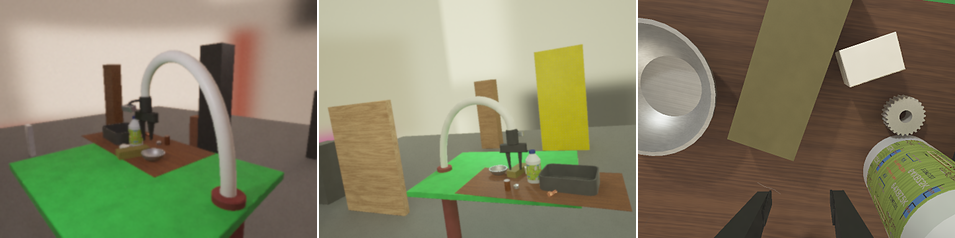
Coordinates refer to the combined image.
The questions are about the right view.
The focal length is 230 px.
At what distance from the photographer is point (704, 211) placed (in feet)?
0.73

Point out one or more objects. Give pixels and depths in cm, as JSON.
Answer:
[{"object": "bottle", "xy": [942, 209], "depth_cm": 10.2}, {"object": "bowl", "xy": [654, 88], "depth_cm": 19.4}, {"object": "block", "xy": [793, 51], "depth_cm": 15.2}]

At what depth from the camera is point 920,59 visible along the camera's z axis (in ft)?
0.58

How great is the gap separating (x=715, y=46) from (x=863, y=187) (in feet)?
0.57

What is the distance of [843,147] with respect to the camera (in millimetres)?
199

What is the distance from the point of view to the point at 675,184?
0.22m

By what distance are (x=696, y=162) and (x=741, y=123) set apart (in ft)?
0.25

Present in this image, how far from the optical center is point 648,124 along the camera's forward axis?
0.19 meters

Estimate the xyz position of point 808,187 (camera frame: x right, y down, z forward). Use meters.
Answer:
(0.012, 0.062, 0.210)

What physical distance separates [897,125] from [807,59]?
0.09 metres

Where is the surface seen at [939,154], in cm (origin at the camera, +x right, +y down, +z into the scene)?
(9.8, 2.5, 14.9)

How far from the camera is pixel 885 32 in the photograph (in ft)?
0.57

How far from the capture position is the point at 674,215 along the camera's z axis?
226 mm

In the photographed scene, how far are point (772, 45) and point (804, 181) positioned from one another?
122mm

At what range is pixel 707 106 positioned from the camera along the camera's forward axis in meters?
0.19
